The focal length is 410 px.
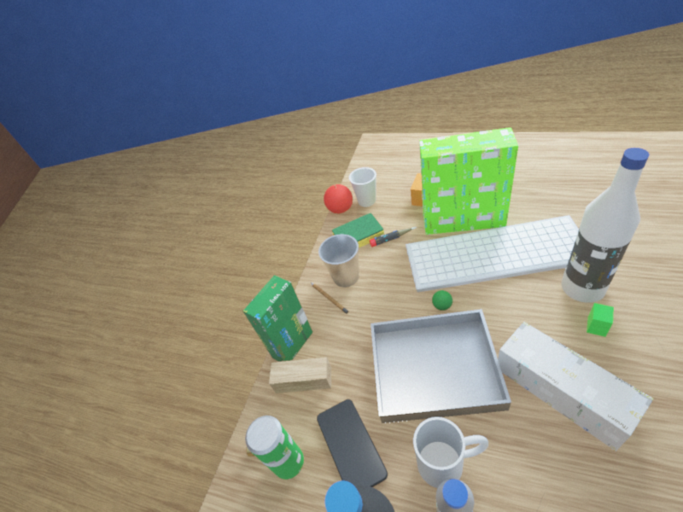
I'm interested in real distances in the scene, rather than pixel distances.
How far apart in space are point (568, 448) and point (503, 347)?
0.166 m

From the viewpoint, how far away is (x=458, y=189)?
0.851 metres

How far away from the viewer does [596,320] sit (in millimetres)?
693

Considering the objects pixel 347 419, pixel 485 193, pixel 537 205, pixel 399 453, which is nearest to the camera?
pixel 399 453

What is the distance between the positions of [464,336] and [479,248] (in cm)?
21.1

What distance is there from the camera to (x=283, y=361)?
2.548 ft

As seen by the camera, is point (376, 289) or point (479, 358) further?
point (376, 289)

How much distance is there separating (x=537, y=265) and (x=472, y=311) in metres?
0.183

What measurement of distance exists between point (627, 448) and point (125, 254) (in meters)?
2.606

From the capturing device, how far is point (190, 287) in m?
2.229

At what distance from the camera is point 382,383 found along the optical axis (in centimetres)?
72.9

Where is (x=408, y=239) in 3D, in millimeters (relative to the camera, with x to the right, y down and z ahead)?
(155, -39, 953)

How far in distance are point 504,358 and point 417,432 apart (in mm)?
202

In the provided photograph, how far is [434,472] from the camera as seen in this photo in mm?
550

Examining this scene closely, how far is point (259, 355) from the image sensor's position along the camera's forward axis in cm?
186.0

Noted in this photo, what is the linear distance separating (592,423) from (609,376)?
72 mm

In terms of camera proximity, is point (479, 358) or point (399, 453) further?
point (479, 358)

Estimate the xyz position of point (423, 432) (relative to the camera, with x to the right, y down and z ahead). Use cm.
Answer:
(11.8, 25.5, 59.6)

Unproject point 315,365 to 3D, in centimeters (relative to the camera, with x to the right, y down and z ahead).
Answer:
(-4.6, 19.6, 73.4)

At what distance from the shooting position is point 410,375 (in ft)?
2.393

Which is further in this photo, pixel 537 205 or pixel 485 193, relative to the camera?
pixel 537 205

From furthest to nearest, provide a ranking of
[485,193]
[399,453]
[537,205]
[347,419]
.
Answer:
[537,205], [485,193], [347,419], [399,453]

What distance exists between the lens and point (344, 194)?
101.0 centimetres
